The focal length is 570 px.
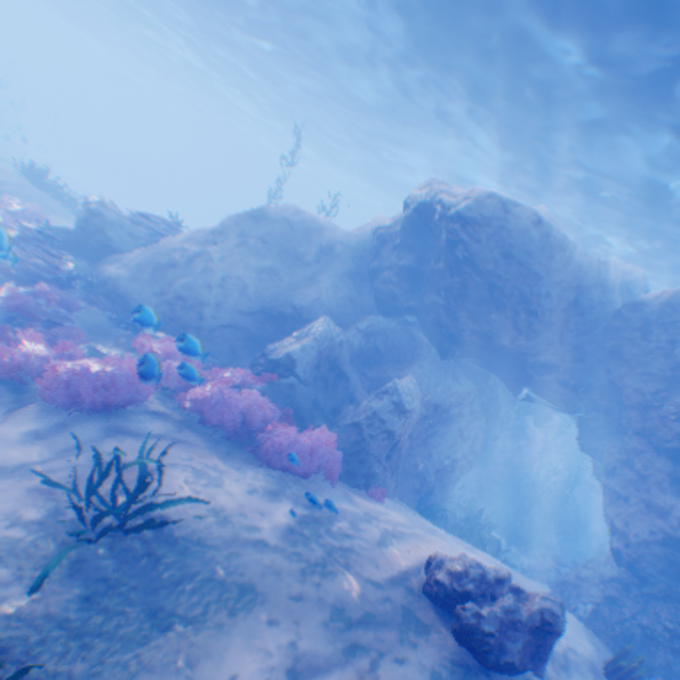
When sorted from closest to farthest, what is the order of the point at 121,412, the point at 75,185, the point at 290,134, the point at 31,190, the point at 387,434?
1. the point at 121,412
2. the point at 387,434
3. the point at 31,190
4. the point at 290,134
5. the point at 75,185

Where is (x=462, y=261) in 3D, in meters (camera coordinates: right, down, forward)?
(2.86, -1.71, 13.03)

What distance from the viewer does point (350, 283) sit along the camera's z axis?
1516 cm

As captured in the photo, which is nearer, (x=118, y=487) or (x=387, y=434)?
(x=118, y=487)

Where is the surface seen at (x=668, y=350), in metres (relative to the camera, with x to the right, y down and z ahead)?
(7.61, 0.26, 12.35)

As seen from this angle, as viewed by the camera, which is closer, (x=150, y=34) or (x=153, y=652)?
(x=153, y=652)

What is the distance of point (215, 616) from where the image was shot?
585 cm

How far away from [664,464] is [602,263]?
5.01 metres

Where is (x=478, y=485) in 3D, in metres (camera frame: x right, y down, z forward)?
(5.19, 5.47, 20.14)

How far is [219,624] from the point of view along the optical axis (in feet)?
19.0

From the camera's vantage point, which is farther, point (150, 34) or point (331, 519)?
point (150, 34)

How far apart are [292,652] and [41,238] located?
11.9 metres

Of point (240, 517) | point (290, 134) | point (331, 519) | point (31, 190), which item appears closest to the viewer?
point (240, 517)

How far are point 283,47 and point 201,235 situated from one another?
16693 millimetres

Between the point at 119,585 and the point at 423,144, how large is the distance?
89.6 ft

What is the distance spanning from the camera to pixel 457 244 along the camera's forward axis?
12.9 meters

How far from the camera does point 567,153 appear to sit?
19.9 meters

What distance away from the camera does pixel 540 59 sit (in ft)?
50.5

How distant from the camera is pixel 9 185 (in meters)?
22.4

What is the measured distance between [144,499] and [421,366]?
8.11 m

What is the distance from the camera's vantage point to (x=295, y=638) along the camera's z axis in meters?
5.83

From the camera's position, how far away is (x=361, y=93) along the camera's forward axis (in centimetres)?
2770

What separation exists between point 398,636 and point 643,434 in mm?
9195
